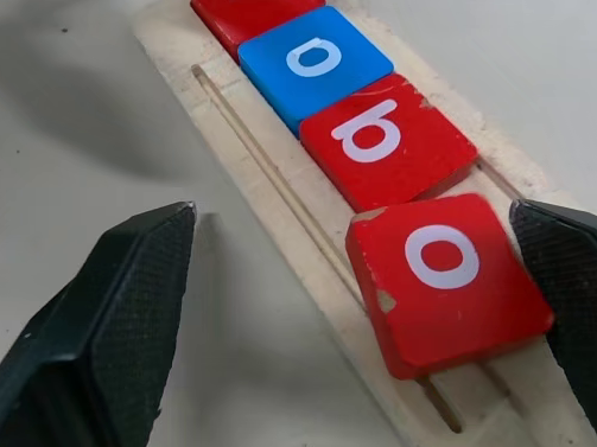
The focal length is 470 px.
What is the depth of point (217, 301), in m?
0.099
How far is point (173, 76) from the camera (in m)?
0.131
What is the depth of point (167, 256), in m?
0.082
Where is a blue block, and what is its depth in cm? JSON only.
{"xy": [312, 61], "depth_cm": 12.1}
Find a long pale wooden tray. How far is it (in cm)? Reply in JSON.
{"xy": [510, 404], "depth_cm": 8.3}
